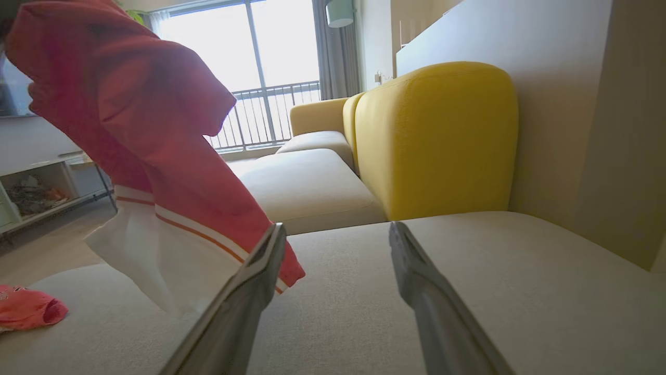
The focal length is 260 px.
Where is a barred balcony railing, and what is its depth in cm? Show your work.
Location: (257, 125)
Edges: (258, 88), (266, 144)
Size in the image = √((266 − 258)² + (144 − 88)²) = 57 px
True size ≈ 72.6 cm
Depth = focal length × true size / size in the image = 260 × 72.6 / 57 = 331.2 cm
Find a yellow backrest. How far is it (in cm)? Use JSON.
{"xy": [438, 116], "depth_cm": 58.2}
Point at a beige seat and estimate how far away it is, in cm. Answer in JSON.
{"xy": [310, 194], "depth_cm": 81.4}
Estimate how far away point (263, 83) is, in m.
3.31
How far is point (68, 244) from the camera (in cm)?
153.5
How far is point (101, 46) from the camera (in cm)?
16.5
